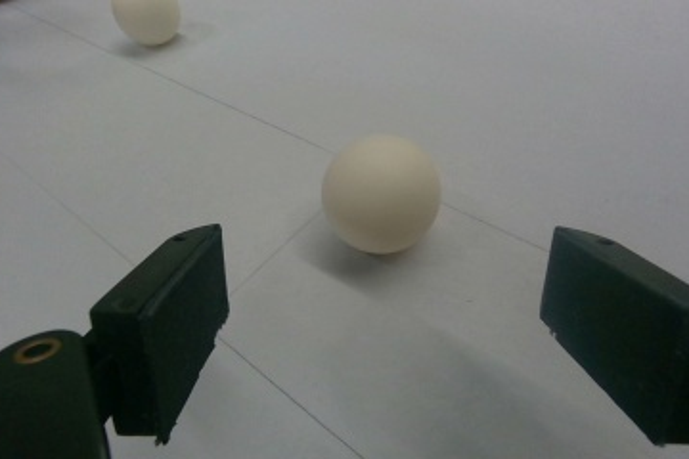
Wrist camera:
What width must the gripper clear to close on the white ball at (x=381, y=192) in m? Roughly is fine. It's about 0.04 m across.
